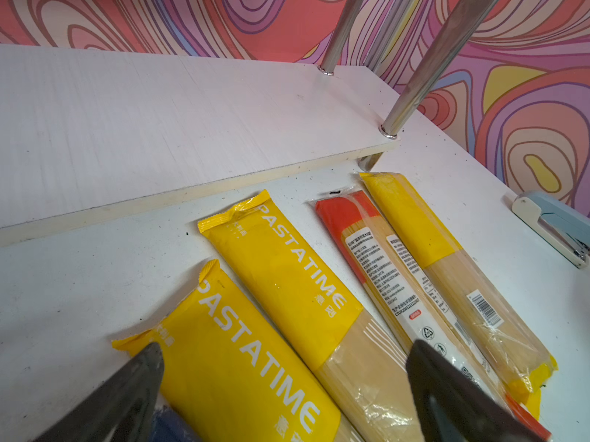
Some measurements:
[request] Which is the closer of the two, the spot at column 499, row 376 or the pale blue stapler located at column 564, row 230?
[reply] The spot at column 499, row 376
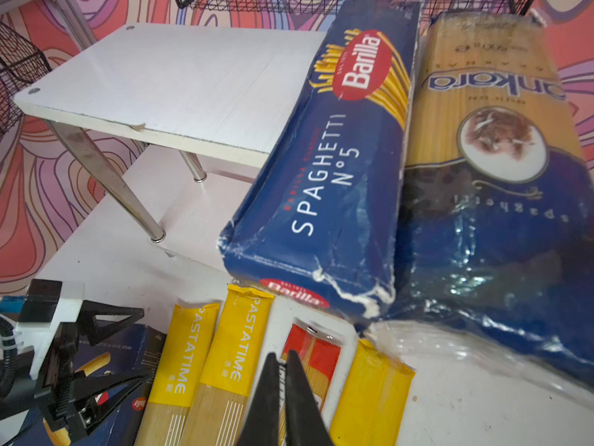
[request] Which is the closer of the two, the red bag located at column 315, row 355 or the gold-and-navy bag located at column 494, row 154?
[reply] The gold-and-navy bag
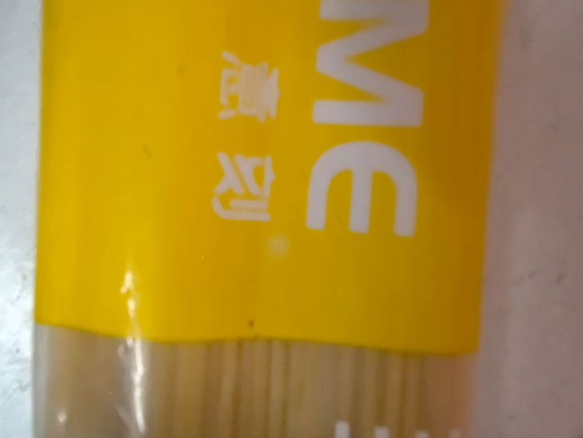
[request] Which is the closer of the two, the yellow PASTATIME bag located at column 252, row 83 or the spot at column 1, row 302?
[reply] The yellow PASTATIME bag located at column 252, row 83
